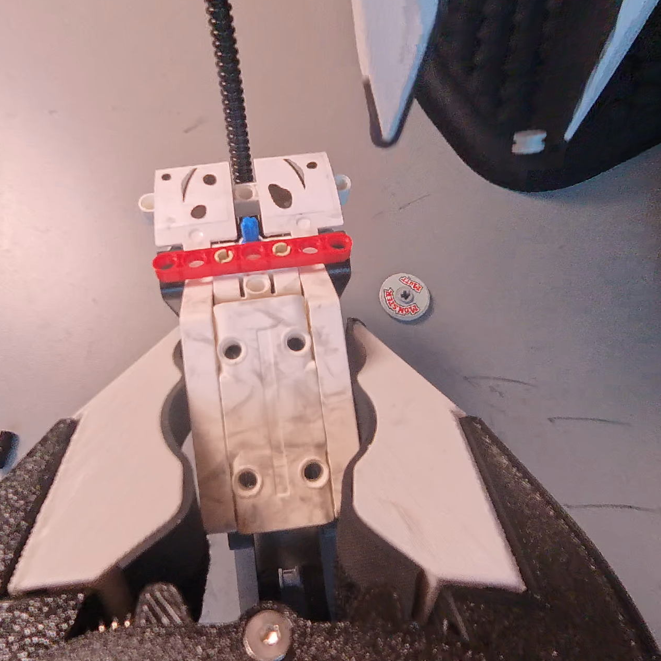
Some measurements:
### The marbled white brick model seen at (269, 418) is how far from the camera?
3.9 inches

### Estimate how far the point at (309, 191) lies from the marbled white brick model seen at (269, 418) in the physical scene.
2.9 inches

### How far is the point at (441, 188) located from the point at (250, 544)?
7.8 inches

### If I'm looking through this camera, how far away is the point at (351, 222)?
8.7 inches

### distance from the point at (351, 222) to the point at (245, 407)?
5.7 inches

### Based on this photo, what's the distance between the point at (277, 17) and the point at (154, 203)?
7.2 inches

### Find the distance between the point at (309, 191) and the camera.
5.3 inches

